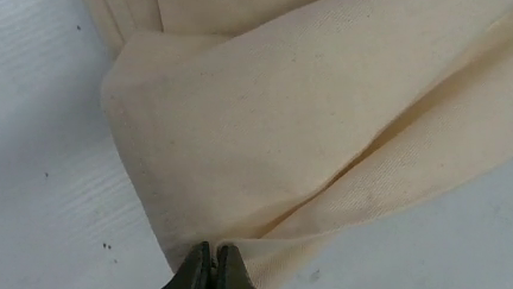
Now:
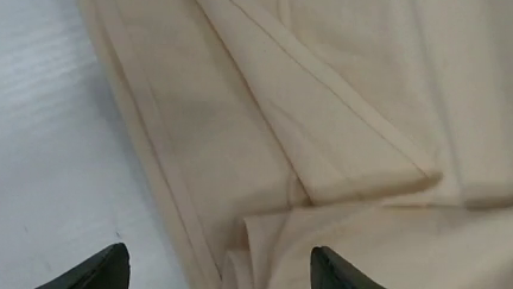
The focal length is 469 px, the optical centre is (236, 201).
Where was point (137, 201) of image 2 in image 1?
out of view
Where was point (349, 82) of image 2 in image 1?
out of view
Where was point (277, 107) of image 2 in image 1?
out of view
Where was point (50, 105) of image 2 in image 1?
out of view
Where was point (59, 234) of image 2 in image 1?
out of view
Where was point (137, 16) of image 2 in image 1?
out of view
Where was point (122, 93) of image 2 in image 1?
out of view
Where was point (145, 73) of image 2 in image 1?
out of view
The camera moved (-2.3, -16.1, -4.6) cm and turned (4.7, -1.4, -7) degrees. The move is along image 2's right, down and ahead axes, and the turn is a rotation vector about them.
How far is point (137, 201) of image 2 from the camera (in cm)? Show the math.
In image 1: out of view, so can't triangulate
Estimated depth ~ 23.8 cm
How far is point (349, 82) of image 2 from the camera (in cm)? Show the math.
In image 1: out of view, so can't triangulate
Estimated depth ~ 24.0 cm
